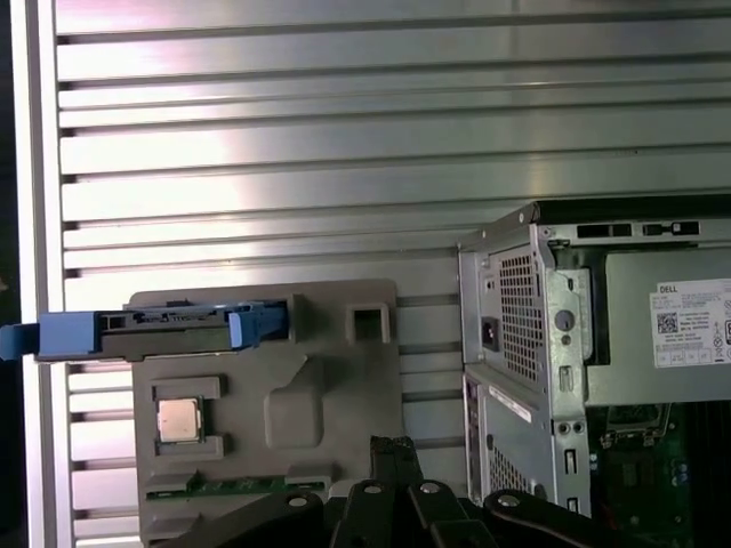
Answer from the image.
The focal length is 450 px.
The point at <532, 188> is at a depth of 38.3 cm.
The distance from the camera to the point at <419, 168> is 38.1 cm.
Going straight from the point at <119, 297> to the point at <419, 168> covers 27.2 cm.
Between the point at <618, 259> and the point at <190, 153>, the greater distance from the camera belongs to the point at <190, 153>.
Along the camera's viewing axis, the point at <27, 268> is 37.0 cm out.
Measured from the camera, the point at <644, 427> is 35.8 cm away.
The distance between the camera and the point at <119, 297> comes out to 37.2 cm.
